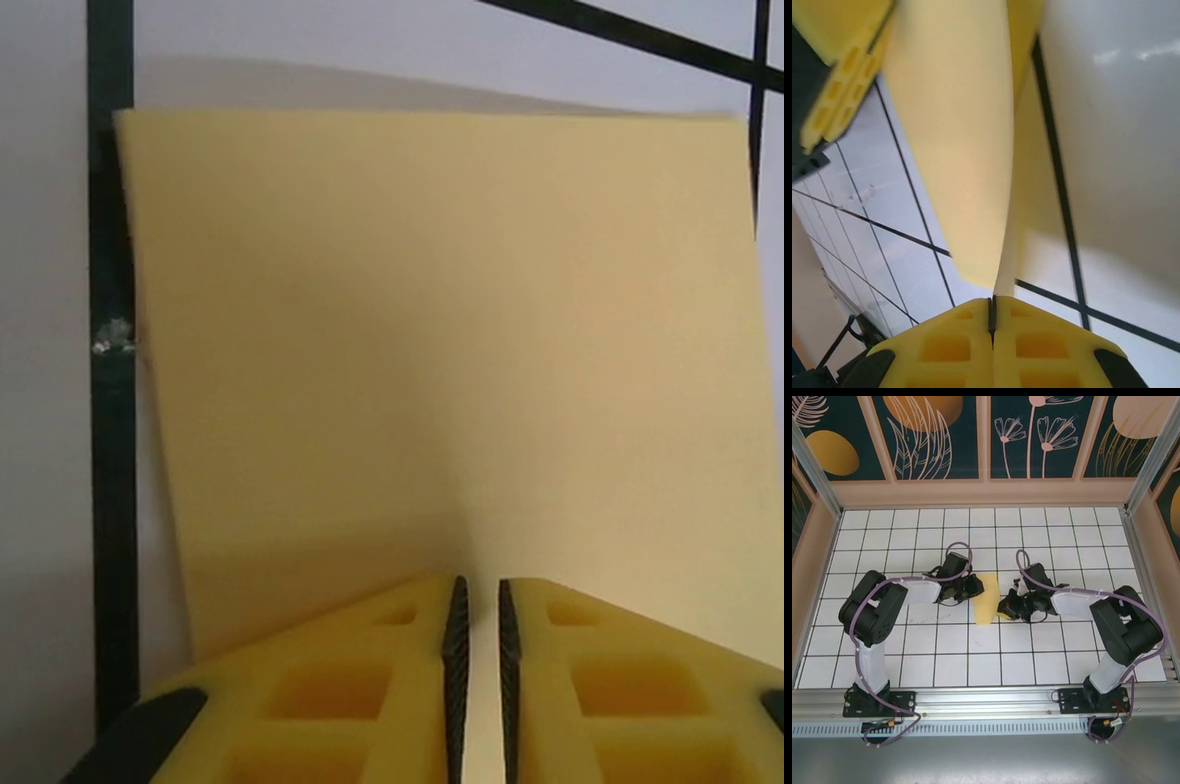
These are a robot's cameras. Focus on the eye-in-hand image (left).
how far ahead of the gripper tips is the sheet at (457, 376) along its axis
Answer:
13 millimetres.
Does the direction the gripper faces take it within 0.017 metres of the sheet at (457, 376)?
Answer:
No.
